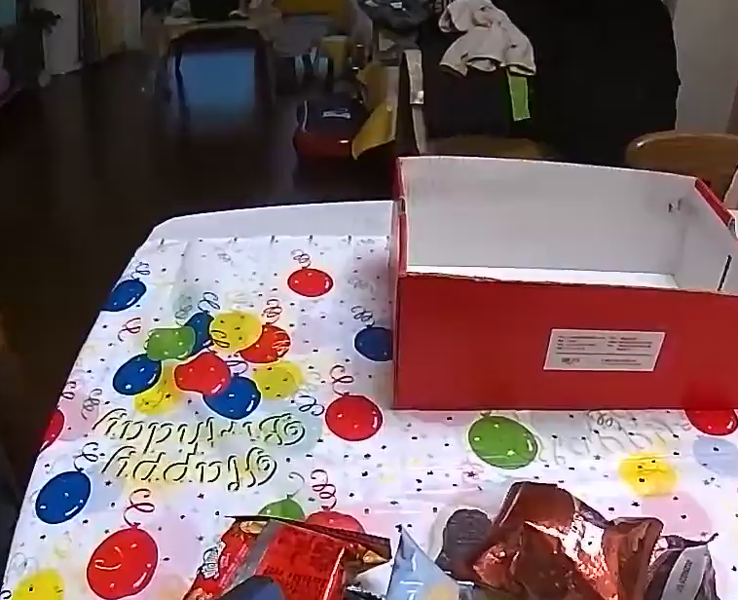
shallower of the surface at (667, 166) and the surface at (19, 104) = the surface at (667, 166)
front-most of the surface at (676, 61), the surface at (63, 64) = the surface at (676, 61)
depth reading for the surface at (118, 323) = 60.5 centimeters
